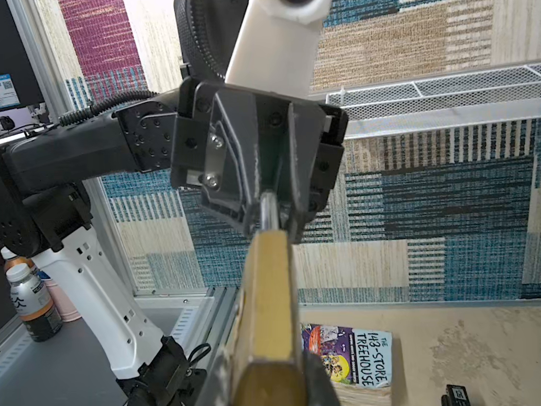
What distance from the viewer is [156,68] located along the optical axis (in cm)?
65.1

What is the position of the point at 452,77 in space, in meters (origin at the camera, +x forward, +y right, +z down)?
(0.549, 0.286, -0.186)

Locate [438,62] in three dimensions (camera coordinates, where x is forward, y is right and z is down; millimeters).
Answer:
(573, 277, -218)

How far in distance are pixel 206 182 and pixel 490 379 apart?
22.29 inches

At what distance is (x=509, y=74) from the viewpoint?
0.534 m

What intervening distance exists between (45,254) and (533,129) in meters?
0.749

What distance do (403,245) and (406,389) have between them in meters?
0.254

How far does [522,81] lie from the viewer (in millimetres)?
524

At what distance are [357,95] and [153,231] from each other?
534 millimetres

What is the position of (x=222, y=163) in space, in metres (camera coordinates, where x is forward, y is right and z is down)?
(0.195, -0.027, -0.021)

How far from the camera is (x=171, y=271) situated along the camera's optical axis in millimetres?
866

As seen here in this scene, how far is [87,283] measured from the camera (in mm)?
443

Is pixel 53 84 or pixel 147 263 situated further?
pixel 147 263

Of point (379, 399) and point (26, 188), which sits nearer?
point (26, 188)

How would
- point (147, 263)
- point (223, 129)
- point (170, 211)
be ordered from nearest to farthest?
point (223, 129) < point (170, 211) < point (147, 263)

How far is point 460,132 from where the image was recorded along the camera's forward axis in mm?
615

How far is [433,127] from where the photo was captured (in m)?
0.522

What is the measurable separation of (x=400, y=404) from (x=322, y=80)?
19.50 inches

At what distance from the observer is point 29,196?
15.28 inches

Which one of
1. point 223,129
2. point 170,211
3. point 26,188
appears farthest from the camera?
point 170,211

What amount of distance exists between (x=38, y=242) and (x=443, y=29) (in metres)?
0.636

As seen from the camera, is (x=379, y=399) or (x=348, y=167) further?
(x=348, y=167)

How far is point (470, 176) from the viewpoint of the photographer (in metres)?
0.643
